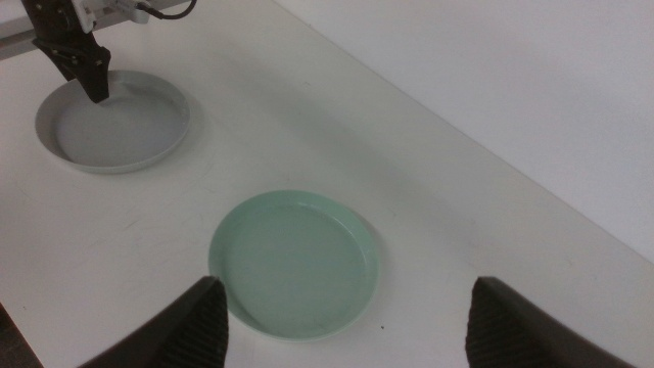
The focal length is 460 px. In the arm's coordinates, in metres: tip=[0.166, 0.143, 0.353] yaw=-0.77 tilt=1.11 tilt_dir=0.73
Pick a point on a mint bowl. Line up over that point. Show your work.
Mint bowl: at (294, 263)
Going straight down, the gripper lands: below the image
Gap right in the image ≈ 0.001 m
Gap up in the image ≈ 0.233 m
Image right, in the arm's axes = (cos(yaw), sin(yaw)) = (cos(-0.77), sin(-0.77)) = (0.718, -0.696)
Image up, in the arm's axes = (-sin(yaw), cos(yaw)) = (0.696, 0.718)
Move = gap right * image right + gap up * image up = 0.001 * (0.718, -0.696) + 0.233 * (0.696, 0.718) = (0.163, 0.167) m
Goal = tip + move = (0.166, 0.143) + (0.163, 0.167) = (0.329, 0.310) m
Length of the move = sqrt(0.163^2 + 0.167^2) = 0.233 m
Lined up before the move (within 0.02 m)? 0.233 >= 0.02, so no
